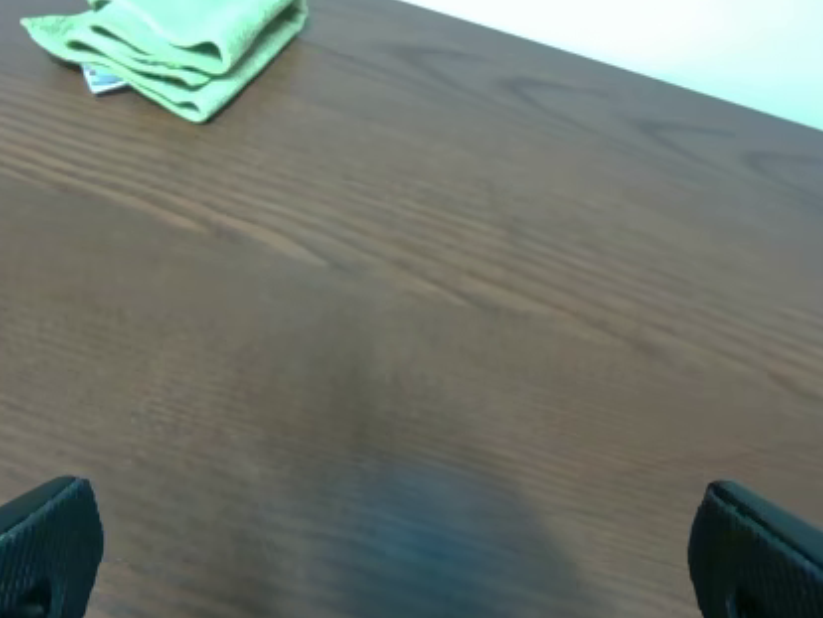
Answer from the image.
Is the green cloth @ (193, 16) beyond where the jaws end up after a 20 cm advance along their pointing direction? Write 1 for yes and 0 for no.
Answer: 1
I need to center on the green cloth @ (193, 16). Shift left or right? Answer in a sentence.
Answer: Relative to the gripper, the green cloth @ (193, 16) is on the left.
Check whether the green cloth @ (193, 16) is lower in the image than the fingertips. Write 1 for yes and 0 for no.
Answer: 0.
